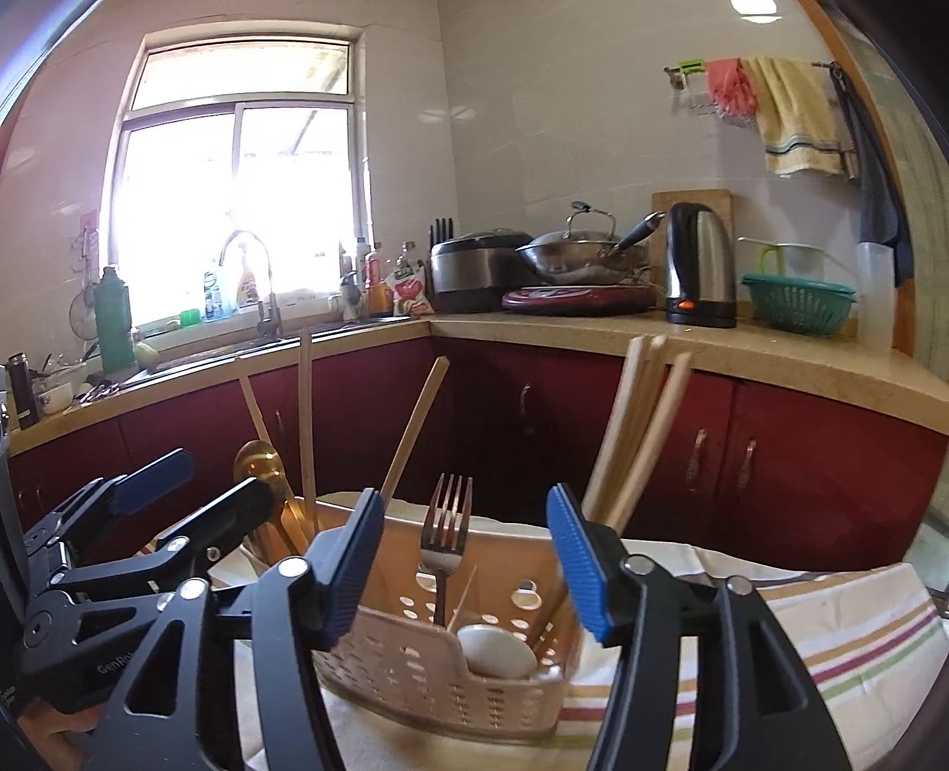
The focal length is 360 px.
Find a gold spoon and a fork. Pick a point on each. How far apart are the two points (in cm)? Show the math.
Gold spoon: at (258, 459), depth ≈ 19.4 cm
Fork: at (446, 525), depth ≈ 17.5 cm
Offset across the image ≈ 11.9 cm
Depth offset = 19.4 − 17.5 = 1.9 cm
Distance = √(offset across the image² + depth offset²) = √(11.9² + 1.9²) = 12.1 cm
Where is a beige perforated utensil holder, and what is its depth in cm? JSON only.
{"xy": [397, 665], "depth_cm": 14.4}
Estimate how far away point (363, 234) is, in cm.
135.9
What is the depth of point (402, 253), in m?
1.197
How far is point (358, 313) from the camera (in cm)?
121.8
